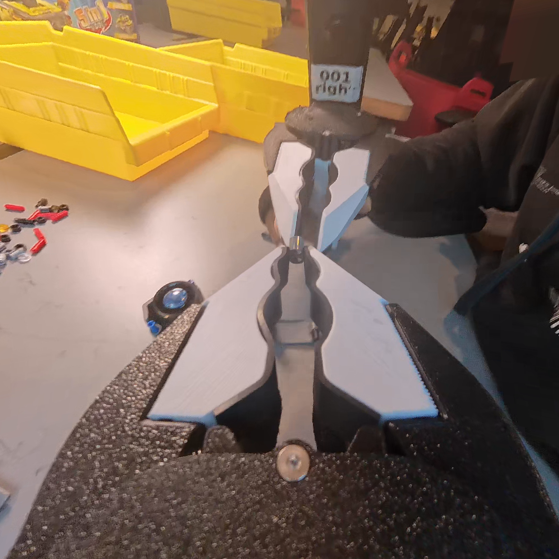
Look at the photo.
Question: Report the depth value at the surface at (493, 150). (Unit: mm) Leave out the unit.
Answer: 310

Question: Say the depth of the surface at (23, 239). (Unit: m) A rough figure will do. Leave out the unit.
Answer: 0.28

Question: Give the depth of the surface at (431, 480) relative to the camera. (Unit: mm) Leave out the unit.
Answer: 48

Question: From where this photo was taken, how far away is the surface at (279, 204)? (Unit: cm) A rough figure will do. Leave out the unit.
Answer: 18

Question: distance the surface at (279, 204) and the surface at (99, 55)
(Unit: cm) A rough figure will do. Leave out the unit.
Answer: 51

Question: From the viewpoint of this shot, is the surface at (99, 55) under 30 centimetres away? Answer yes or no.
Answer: No.

